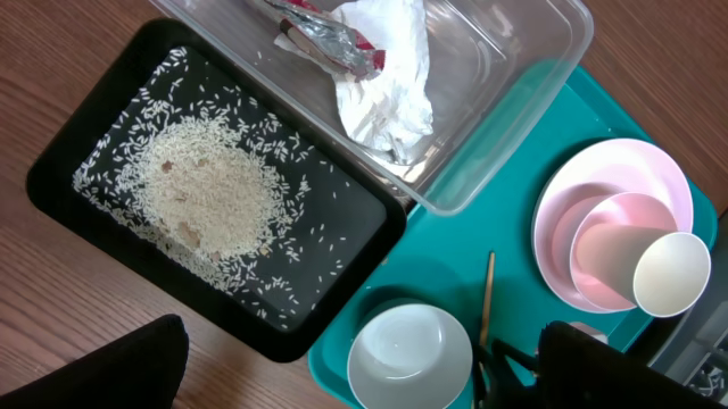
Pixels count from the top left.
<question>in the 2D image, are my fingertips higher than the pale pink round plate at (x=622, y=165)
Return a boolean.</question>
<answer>false</answer>
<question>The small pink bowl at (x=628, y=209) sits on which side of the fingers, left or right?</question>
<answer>right</answer>
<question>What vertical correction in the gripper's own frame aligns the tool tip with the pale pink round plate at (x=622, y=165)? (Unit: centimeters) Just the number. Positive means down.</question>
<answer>6.0</answer>
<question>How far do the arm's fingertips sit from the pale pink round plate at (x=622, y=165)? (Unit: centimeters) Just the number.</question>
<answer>40.7</answer>
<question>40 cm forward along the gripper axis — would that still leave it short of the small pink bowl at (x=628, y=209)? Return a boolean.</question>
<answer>false</answer>
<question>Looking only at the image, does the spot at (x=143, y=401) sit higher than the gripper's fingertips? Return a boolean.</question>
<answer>false</answer>
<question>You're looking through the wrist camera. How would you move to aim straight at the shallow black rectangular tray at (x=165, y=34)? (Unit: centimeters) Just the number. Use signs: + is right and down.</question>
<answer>(-17.2, -6.6)</answer>
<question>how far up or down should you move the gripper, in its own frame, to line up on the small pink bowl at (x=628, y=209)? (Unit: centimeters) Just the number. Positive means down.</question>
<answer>9.2</answer>
